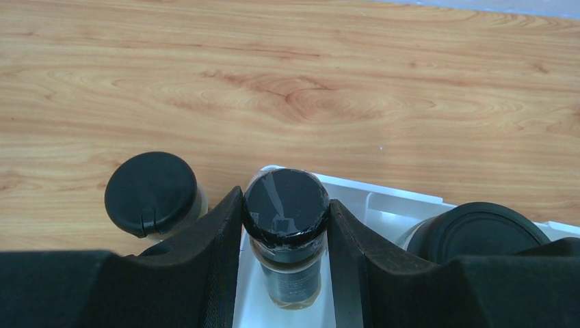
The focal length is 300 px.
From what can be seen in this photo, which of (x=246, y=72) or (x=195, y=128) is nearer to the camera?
(x=195, y=128)

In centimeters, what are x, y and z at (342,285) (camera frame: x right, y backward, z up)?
(1.6, -9.7, -3.9)

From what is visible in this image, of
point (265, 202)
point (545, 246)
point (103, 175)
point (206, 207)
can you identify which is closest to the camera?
point (545, 246)

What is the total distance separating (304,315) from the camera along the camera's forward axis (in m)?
0.210

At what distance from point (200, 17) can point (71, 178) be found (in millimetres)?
210

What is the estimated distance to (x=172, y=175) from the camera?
138 mm

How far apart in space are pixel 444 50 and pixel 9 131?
1.431 feet

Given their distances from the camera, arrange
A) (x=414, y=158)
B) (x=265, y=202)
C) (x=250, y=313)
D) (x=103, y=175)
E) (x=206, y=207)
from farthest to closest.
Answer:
(x=414, y=158) > (x=103, y=175) > (x=250, y=313) > (x=206, y=207) > (x=265, y=202)

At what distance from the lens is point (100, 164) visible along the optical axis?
0.248 metres

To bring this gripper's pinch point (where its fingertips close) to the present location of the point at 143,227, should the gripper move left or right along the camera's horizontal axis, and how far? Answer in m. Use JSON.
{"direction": "left", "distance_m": 0.065}

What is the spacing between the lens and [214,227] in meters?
0.100

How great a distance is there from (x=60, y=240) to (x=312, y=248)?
207 mm

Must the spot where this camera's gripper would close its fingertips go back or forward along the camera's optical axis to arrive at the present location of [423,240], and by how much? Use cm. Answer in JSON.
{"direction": "back", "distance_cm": 2.0}

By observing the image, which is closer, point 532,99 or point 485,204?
point 485,204

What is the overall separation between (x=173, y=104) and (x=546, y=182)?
35.5cm

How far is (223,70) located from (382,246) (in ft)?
0.858

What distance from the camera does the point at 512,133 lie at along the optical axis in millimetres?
289

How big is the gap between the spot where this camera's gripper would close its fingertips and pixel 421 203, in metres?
0.113

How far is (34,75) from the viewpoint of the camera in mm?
279

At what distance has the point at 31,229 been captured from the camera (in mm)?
223

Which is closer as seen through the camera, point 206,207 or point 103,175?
point 206,207

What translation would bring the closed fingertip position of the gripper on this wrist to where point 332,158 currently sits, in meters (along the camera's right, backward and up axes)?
(0.034, -0.116, 0.026)

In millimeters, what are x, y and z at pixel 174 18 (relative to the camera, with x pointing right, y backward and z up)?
(-133, -322, 163)

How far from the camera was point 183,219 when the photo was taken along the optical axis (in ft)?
0.444

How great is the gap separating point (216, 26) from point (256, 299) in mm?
278

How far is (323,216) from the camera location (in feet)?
0.416

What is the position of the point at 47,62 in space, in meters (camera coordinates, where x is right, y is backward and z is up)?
(-0.244, -0.287, 0.103)
